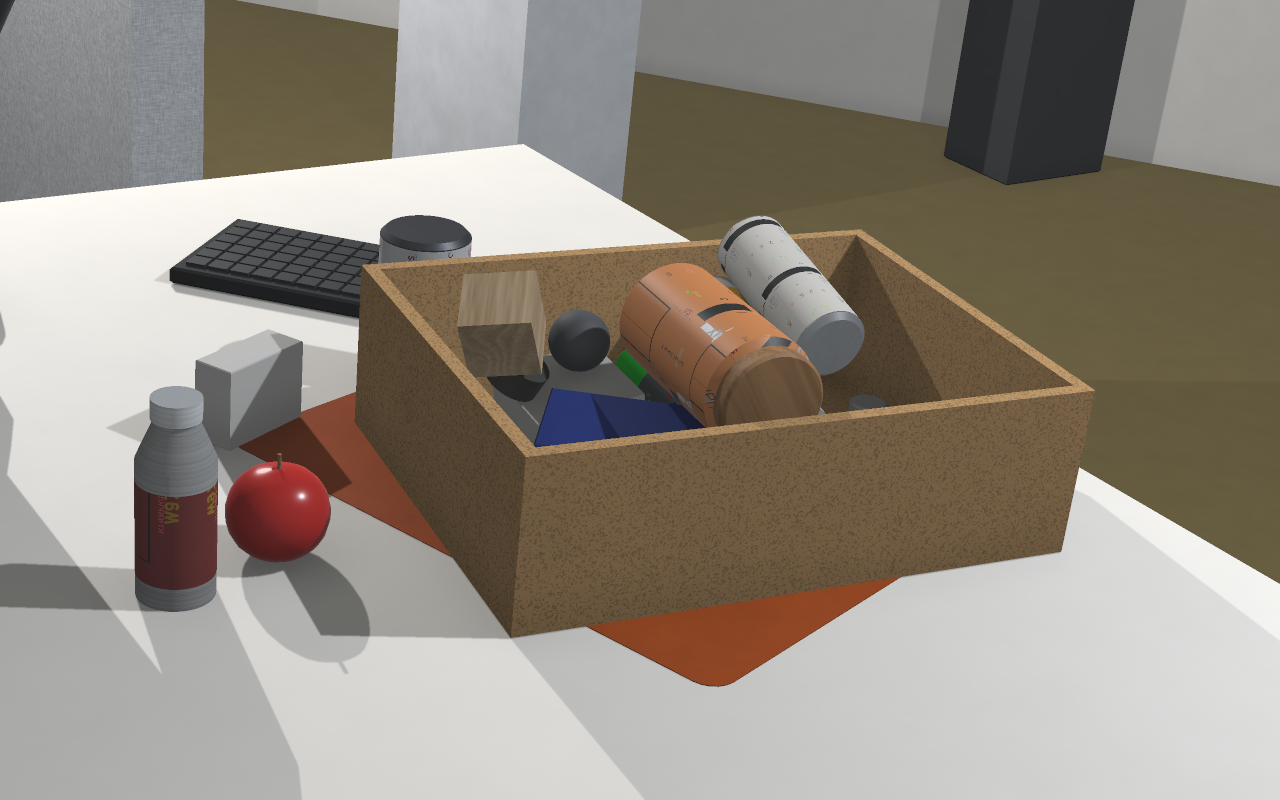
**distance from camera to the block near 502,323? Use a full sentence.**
Looking through the camera, the block near 502,323 is about 1.31 m away.

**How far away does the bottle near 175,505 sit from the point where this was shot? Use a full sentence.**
The camera sees the bottle near 175,505 at a depth of 1.17 m.

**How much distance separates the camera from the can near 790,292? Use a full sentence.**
Along the camera's viewing axis, the can near 790,292 is 1.39 m out.

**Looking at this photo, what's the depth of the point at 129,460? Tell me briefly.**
The point at 129,460 is at a depth of 1.36 m.

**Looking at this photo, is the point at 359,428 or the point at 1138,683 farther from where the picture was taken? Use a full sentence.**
Between the point at 359,428 and the point at 1138,683, the one lying at greater depth is the point at 359,428.

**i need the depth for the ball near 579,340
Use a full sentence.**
The distance from the camera to the ball near 579,340 is 1.38 m.

